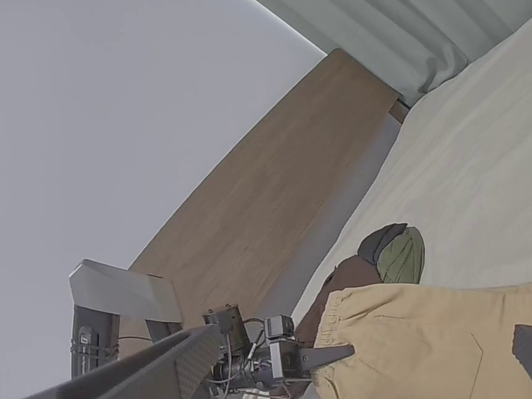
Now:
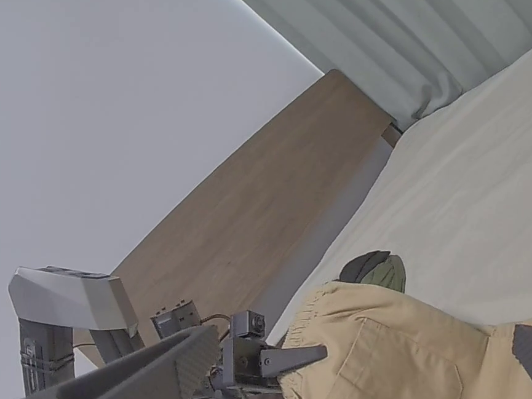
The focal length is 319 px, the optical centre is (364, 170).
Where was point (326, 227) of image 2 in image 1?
[341, 206]
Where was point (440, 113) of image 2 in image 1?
[447, 85]
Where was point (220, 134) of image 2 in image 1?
[228, 122]
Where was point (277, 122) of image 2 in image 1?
[284, 105]
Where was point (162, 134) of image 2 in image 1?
[170, 125]
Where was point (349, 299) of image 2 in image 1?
moved
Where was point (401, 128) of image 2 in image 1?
[408, 103]
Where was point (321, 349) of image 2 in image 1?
moved
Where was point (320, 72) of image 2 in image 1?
[323, 53]
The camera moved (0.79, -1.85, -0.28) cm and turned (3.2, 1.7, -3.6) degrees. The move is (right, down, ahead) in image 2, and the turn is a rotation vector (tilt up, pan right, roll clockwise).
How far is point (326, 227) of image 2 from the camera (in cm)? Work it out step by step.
Match in image 1: (341, 206)
Lens distortion: small
Corrected for the turn = (341, 206) rotated by (-3.2, -1.7, 3.6) degrees = (328, 222)
Shift in y = 222 - 227 = -5 px, too small to triangulate
Depth by eye ≈ 118.9 cm
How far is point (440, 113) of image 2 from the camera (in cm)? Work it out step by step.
Match in image 1: (447, 85)
Lens distortion: small
Corrected for the turn = (447, 85) rotated by (-3.2, -1.7, 3.6) degrees = (440, 109)
Shift in y = 109 - 113 = -4 px, too small to triangulate
Depth by eye ≈ 131.2 cm
